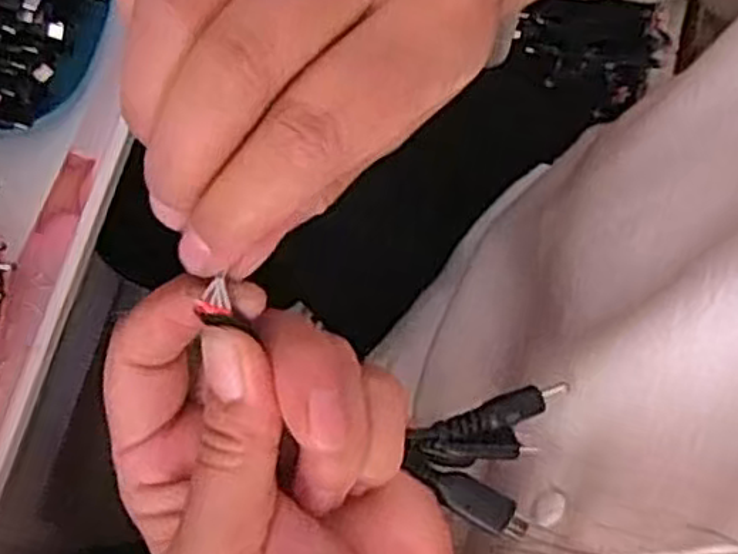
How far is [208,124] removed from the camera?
0.171m

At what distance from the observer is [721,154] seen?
0.248 m

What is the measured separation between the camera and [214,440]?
0.203m

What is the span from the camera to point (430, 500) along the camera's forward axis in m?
0.241

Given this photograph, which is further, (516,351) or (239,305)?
(516,351)

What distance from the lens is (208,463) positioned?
20.2 centimetres

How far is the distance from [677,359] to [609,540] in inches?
1.95

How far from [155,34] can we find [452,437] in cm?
13.3

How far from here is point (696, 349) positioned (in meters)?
0.228

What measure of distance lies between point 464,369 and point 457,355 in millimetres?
11

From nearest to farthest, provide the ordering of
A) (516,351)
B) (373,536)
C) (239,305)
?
(239,305)
(373,536)
(516,351)

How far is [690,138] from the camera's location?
0.843 ft

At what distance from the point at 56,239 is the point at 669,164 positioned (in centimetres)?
25.9

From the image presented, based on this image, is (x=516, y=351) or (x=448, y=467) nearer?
(x=448, y=467)

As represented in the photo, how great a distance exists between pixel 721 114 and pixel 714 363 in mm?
73

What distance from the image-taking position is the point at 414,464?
0.243 meters

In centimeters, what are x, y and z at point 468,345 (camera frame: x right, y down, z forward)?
(3.6, 2.6, 33.2)

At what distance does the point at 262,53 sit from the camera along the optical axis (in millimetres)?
167

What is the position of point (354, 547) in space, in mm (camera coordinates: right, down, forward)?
(-4, 71, 229)

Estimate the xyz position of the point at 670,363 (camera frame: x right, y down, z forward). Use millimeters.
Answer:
(76, 22, 232)

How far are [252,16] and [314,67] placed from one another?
17 millimetres

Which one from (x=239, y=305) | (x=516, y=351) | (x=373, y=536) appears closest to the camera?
(x=239, y=305)
